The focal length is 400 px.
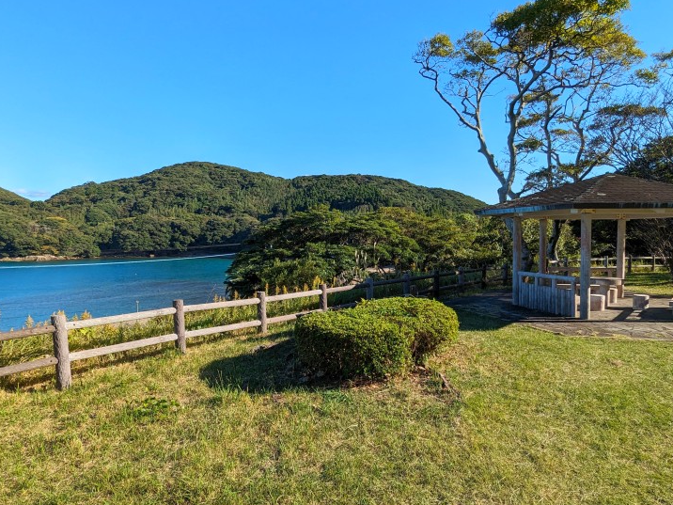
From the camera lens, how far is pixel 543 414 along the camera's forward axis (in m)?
4.10

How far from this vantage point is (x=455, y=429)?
12.7 ft

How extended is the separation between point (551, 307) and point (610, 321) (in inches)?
49.0

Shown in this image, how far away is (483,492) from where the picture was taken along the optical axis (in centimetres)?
289

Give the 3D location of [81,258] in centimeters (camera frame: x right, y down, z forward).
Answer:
(-4177, 120, 6856)

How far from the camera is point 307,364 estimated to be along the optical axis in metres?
5.46

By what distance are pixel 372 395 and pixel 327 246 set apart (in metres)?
10.0

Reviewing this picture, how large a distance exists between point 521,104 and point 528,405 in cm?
1423

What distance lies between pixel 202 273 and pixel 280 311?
45433mm

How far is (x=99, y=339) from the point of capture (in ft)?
22.8

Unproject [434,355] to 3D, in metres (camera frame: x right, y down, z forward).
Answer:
(1.51, 1.58, 5.96)

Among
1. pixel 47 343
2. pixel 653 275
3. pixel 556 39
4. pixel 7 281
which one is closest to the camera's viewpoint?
pixel 47 343

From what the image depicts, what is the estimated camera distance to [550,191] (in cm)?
1080

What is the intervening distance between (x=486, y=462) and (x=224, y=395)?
10.2 feet

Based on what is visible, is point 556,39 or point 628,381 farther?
point 556,39

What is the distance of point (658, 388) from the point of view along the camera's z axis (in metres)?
4.58

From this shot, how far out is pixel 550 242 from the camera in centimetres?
1658

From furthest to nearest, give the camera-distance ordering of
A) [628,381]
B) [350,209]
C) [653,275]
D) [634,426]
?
[350,209] > [653,275] > [628,381] > [634,426]

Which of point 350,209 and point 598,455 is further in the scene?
point 350,209

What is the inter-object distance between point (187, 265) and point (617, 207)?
224ft

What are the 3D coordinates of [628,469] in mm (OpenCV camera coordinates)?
(2394, 1783, 3051)

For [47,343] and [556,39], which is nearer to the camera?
[47,343]

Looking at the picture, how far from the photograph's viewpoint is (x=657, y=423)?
3.77 m
